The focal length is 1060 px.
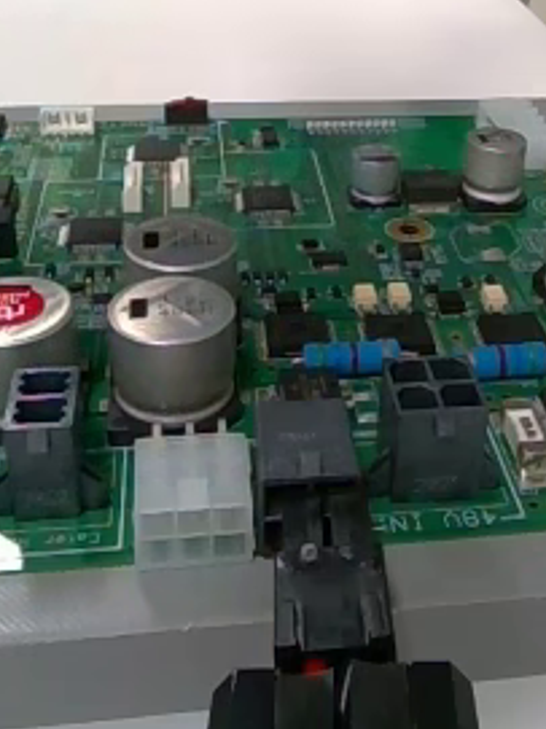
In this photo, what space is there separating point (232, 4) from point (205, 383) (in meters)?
0.757

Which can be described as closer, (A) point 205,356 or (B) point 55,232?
(A) point 205,356

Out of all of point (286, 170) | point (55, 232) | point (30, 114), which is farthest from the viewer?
point (30, 114)

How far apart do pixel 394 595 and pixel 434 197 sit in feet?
0.339

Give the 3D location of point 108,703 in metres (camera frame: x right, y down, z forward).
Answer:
(-0.019, 0.039, 0.131)

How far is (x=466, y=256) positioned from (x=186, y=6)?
2.306 ft

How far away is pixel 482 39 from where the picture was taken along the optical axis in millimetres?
782

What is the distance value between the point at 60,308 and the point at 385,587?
62 millimetres

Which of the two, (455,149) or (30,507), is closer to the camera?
(30,507)

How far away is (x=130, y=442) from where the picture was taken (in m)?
0.151

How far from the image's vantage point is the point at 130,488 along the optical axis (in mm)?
144

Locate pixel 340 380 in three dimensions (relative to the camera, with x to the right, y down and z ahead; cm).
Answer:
(1.0, 0.2, 16.2)

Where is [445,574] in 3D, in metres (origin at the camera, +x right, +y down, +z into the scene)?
(0.021, 0.025, 0.131)

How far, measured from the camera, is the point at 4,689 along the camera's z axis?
12.8 cm

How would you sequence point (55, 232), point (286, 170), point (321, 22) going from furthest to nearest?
point (321, 22)
point (286, 170)
point (55, 232)

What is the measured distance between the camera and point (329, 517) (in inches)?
4.95

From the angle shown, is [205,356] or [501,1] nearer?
[205,356]

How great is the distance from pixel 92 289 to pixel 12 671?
0.252 ft

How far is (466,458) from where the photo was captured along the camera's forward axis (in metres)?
0.137

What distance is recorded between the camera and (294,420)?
0.442ft

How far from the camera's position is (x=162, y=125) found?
9.60 inches

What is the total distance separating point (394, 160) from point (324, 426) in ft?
0.299

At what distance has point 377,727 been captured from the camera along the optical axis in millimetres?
97
